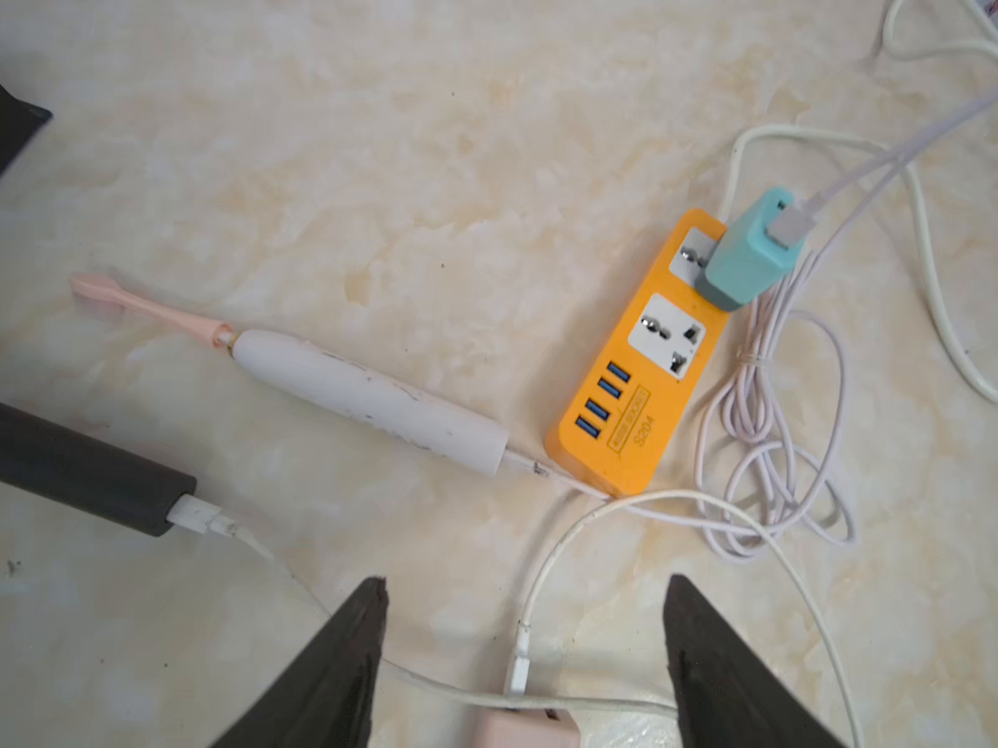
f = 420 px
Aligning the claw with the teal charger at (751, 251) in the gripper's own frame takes 101 mm to the right and 45 mm up.
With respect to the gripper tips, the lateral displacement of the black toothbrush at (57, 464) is 185 mm to the left.
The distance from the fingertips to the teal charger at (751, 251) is 169 mm.
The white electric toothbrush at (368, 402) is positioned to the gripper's left.
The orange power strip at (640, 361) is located 138 mm from the end effector's fingertips.
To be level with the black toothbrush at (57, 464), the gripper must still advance 69 mm.
